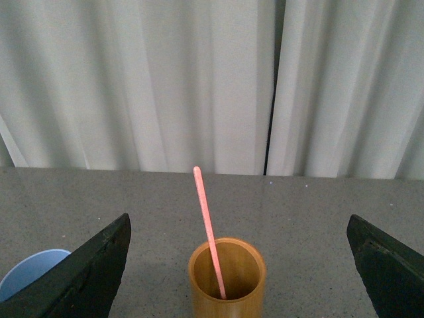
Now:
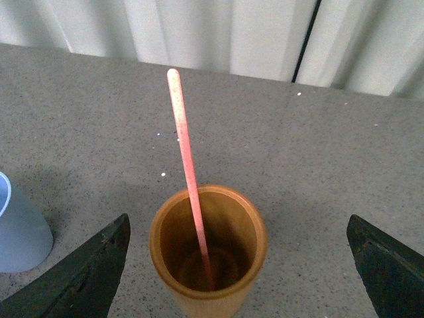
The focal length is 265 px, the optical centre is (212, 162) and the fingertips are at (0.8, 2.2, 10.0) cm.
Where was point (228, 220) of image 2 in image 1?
[236, 267]
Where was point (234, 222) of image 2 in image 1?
[240, 267]
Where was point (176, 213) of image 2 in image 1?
[201, 261]
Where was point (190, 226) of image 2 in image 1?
[210, 276]
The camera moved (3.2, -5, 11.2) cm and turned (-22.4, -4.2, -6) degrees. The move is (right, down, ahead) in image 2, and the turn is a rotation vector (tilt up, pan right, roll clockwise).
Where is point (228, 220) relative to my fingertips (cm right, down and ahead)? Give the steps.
Same point in image 1: (236, 267)
Lens distortion: small
With the camera's turn undone = (236, 267) rotated by (22.4, 4.2, 6) degrees = (248, 162)
Parallax in y = 162 - 220 = -58 px
Pixels from centre = 162 - 162 = 0 px
Depth = (focal length × move down - pixels from centre × move ahead) / parallax = (265 × (-5) - 0 × 11.2) / (-58) = (-1325 - 0) / (-58) = -1325 / (-58) = 22.8 cm
Right of the camera = (x - centre x) × depth / focal length = (228 - 212) × 22.8 / 265 = 1.4 cm
Down from the camera = (y - centre y) × depth / focal length = (220 - 162) × 22.8 / 265 = 5.0 cm
From the fingertips = (right, down, depth) - fingertips = (1.4, 5.0, 22.8) - (0.8, 2.2, 10.0) = (0.6, 2.8, 12.8) cm
If I closed now, would that point be between the fingertips? no
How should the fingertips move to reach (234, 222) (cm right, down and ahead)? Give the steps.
Same point in image 1: (240, 267)
Lens distortion: small
With the camera's turn undone = (240, 267) rotated by (22.4, 4.2, 6) degrees = (252, 162)
Parallax in y = 162 - 222 = -60 px
Pixels from centre = 162 - 162 = 0 px
Depth = (focal length × move down - pixels from centre × move ahead) / parallax = (265 × (-5) - 0 × 11.2) / (-60) = (-1325 - 0) / (-60) = -1325 / (-60) = 22.1 cm
Right of the camera = (x - centre x) × depth / focal length = (234 - 212) × 22.1 / 265 = 1.8 cm
Down from the camera = (y - centre y) × depth / focal length = (222 - 162) × 22.1 / 265 = 5.0 cm
From the fingertips = (right, down, depth) - fingertips = (1.8, 5.0, 22.1) - (0.8, 2.2, 10.0) = (1.0, 2.8, 12.1) cm
If I closed now, would that point be between the fingertips? no
